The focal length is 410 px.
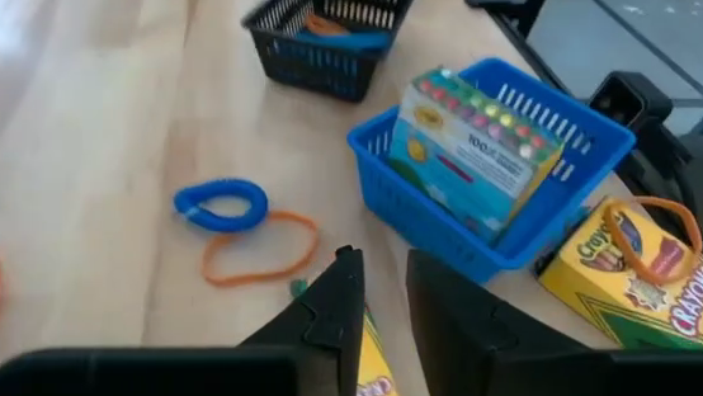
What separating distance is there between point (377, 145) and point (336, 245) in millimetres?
66

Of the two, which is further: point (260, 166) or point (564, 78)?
point (564, 78)

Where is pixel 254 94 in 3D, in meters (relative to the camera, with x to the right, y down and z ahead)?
(-0.080, -0.085, 0.339)

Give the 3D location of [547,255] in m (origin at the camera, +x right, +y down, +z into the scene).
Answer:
(0.120, 0.035, 0.250)

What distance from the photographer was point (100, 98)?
0.318 meters

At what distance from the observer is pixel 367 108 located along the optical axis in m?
0.341

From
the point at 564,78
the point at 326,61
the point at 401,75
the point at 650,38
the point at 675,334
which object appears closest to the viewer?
the point at 675,334

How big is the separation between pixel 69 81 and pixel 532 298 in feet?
1.234

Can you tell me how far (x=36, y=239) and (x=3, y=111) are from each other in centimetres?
13.2

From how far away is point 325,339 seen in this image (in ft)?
0.202

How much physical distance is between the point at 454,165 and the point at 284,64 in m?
0.195

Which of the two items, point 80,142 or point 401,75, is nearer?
point 80,142

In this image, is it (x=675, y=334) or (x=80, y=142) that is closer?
(x=675, y=334)

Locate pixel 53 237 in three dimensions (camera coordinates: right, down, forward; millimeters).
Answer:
(-172, 23, 235)

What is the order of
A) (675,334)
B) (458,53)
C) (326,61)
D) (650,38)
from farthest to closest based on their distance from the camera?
(650,38), (458,53), (326,61), (675,334)

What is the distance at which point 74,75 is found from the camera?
332 millimetres

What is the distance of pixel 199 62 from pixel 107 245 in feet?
0.630

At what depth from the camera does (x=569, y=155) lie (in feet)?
0.944

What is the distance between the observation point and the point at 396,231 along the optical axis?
25.7 cm

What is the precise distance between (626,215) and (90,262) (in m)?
0.320

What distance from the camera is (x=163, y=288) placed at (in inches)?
8.73

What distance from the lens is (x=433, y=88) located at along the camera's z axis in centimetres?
19.4

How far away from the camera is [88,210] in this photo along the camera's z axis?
25.0 centimetres
